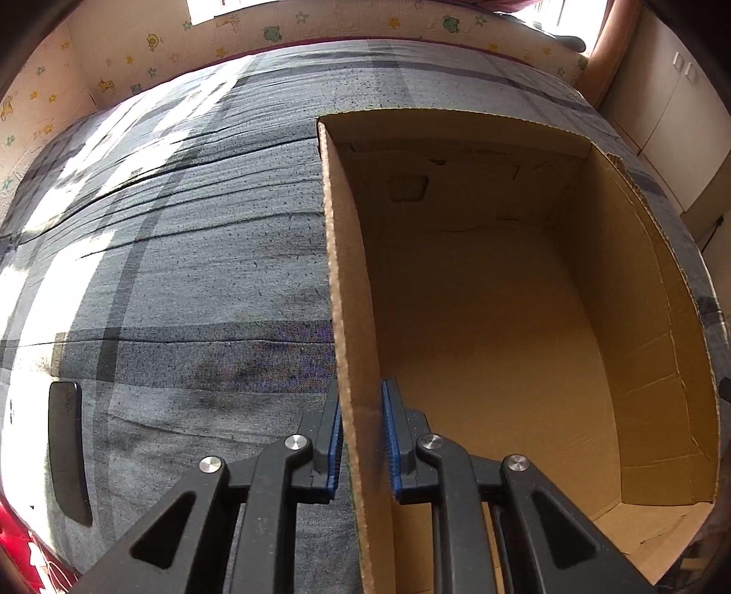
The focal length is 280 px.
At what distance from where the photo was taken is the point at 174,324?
201mm

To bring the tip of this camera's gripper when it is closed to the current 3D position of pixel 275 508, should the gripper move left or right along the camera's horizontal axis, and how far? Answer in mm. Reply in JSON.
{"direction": "left", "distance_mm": 20}

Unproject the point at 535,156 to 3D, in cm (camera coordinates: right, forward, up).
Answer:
(13.1, 15.6, 11.9)

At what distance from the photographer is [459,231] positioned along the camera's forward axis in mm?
224

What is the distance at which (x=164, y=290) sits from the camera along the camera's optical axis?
0.215m

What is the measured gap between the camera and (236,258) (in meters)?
0.227

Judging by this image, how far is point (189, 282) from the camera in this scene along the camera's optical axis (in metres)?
0.218

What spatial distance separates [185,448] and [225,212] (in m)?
0.223

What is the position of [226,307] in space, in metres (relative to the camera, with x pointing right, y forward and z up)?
(-0.107, 0.207, 0.007)

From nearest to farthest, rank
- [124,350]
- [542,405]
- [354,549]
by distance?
[354,549]
[542,405]
[124,350]

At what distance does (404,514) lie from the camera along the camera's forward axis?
0.143m

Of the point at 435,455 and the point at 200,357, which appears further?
the point at 200,357

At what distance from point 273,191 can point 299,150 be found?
0.254 ft

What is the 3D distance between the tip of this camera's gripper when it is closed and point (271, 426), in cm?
8.0

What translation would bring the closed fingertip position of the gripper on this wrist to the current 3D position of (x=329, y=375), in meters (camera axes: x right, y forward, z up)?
(-0.020, 0.053, -0.005)

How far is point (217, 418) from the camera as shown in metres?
0.172

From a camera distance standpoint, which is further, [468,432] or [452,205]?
[452,205]

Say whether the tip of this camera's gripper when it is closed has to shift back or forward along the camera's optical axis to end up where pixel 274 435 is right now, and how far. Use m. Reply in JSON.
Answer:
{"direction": "forward", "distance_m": 0.034}

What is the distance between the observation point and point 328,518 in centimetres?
14.1

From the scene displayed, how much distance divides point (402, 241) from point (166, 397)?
227mm

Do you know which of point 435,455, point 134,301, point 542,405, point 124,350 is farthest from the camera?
point 134,301

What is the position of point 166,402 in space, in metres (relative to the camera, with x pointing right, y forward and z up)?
(-0.150, 0.172, -0.067)

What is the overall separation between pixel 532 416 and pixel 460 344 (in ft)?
0.255

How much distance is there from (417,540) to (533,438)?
0.349ft

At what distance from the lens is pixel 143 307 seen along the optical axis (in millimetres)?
207

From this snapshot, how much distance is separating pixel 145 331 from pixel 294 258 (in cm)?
15.2

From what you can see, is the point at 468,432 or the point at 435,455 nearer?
the point at 435,455
